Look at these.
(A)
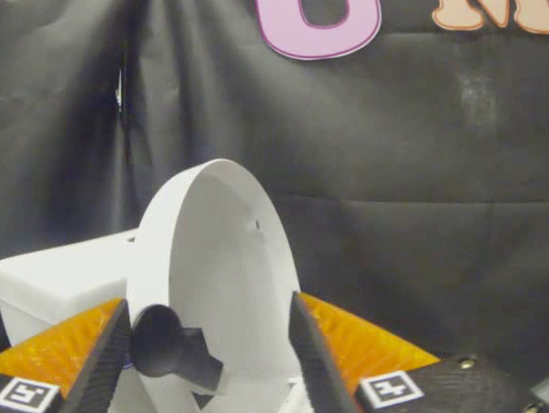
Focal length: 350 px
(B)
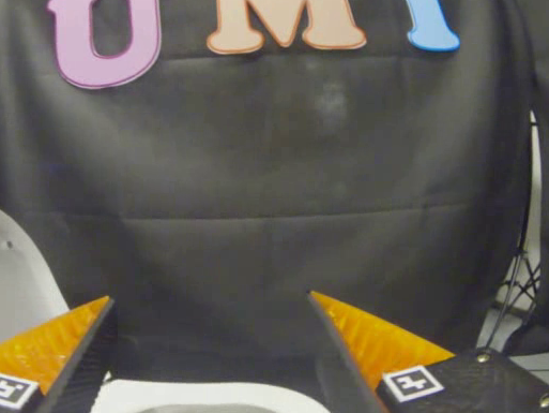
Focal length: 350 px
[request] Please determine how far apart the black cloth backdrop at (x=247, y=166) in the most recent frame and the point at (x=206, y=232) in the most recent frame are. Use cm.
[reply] 18.6 centimeters
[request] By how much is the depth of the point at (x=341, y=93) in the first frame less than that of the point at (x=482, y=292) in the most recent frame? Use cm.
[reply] 14.4 centimeters
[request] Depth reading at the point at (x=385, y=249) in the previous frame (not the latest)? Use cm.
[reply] 73.4 centimeters
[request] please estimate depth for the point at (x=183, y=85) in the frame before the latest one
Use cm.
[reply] 76.1 centimeters
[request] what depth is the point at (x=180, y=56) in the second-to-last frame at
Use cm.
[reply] 75.5 centimeters
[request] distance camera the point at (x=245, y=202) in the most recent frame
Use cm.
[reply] 75.7 centimeters
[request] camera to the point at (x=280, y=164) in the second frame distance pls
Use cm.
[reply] 75.3 centimeters
